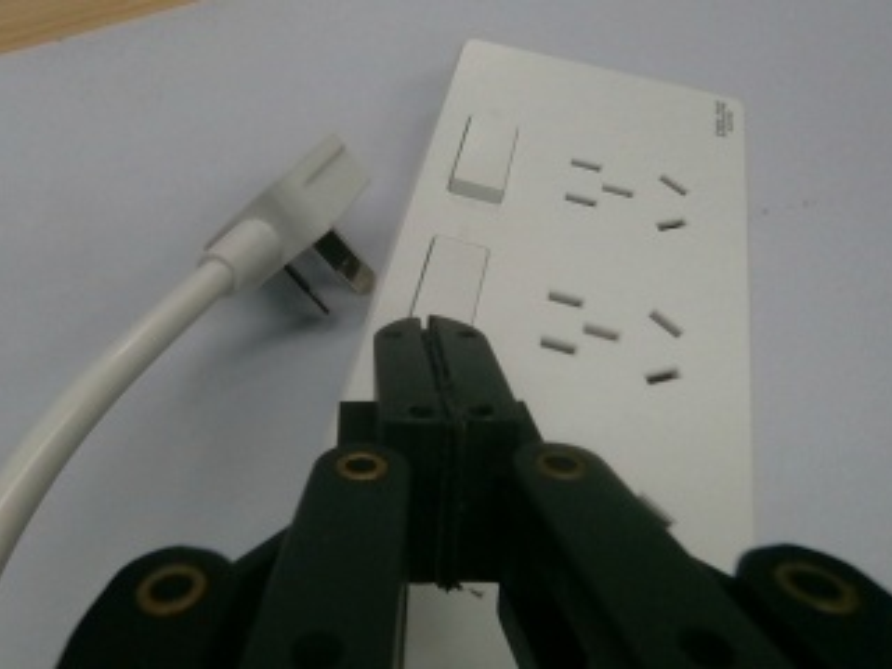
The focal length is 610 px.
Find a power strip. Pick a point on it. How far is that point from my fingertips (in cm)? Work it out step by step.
Where the fingertips would meet: at (414, 374), depth ~ 11.4 cm
Power strip: at (572, 243), depth ~ 14.8 cm
Forward = object depth - fingertip depth = 14.8 - 11.4 = 3.4 cm
Right of the fingertips ~ 4.2 cm
Down from the fingertips ~ -3.0 cm
Total distance = sqrt(forward**2 + right**2 + down**2) = sqrt(3.4**2 + 4.2**2 + (-3.0)**2) = 6.2 cm
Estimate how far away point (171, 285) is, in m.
0.167
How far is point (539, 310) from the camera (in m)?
0.138
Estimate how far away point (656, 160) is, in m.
0.162
